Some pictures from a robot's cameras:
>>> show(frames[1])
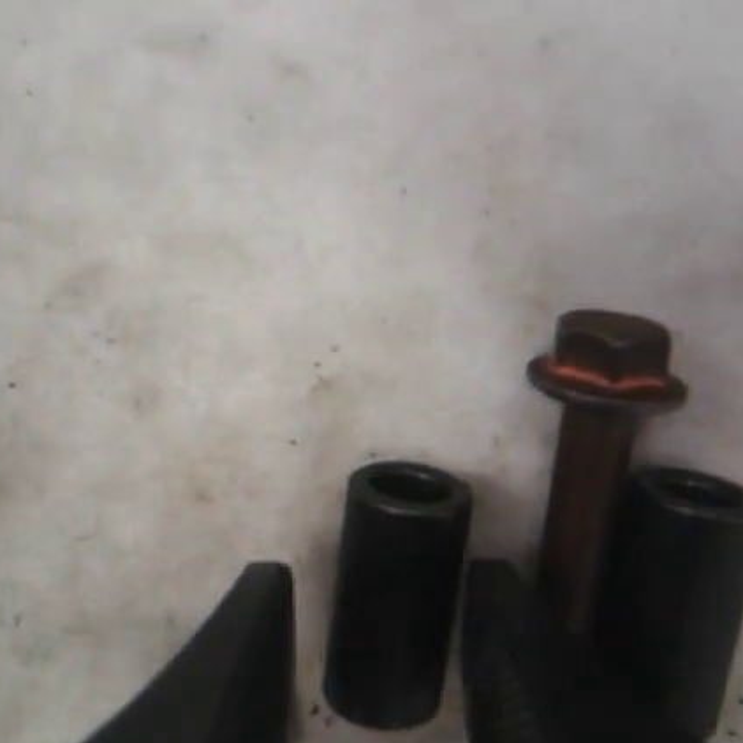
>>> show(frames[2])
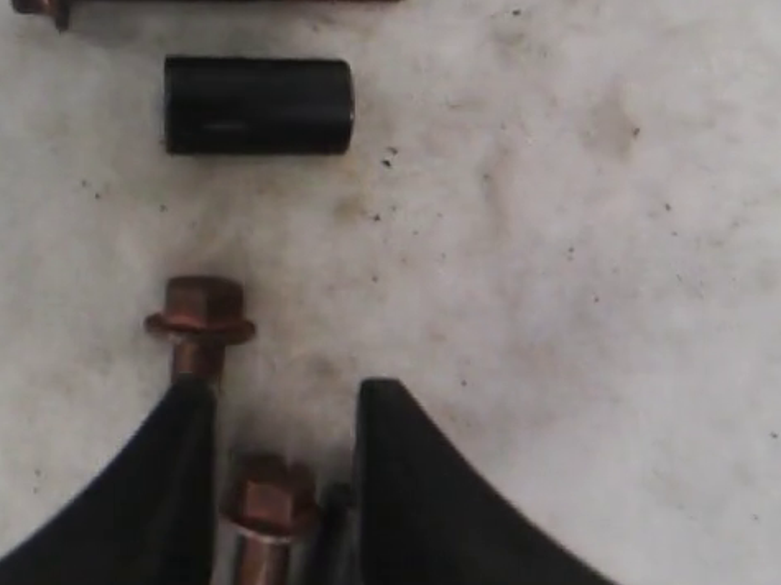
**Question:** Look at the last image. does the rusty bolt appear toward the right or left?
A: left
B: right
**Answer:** A

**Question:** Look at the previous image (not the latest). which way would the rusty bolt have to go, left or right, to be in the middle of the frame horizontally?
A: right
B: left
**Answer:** B

